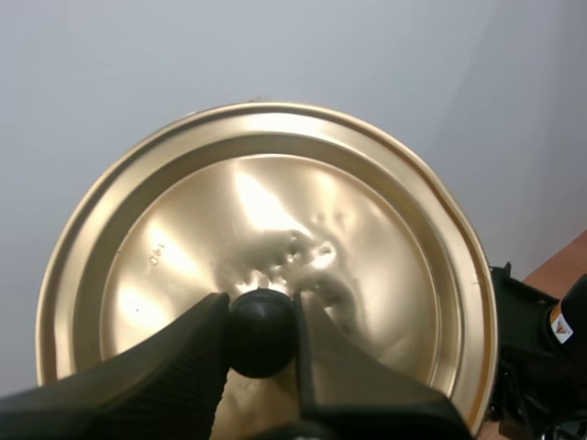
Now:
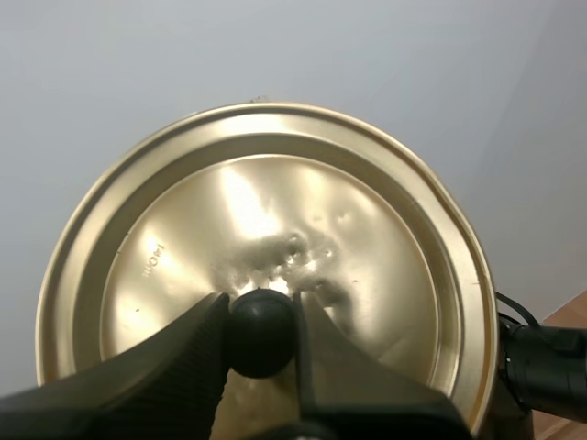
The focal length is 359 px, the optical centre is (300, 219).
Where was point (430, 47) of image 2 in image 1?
[375, 52]
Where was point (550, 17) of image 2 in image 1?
[484, 36]
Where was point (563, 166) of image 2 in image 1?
[492, 176]
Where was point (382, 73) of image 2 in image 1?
[327, 75]
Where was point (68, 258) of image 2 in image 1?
moved
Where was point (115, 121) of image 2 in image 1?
[24, 104]
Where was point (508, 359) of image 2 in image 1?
hidden
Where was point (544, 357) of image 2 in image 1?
hidden
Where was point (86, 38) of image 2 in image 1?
out of view
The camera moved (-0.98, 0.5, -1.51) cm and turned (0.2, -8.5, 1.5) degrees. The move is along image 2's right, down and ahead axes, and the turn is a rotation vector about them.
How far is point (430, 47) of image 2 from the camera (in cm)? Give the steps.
Match in image 1: (375, 52)
Lens distortion: small
With the camera's turn undone = (375, 52) rotated by (-0.2, 8.5, -1.5) degrees = (428, 44)
Parallax in y = 44 - 47 = -3 px, too small to triangulate
Estimated depth ≈ 43.4 cm
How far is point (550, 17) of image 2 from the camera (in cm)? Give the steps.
Match in image 1: (484, 36)
Lens distortion: small
With the camera's turn undone = (484, 36) rotated by (-0.2, 8.5, -1.5) degrees = (551, 15)
Parallax in y = 15 - 17 = -2 px, too small to triangulate
Estimated depth ≈ 46.1 cm
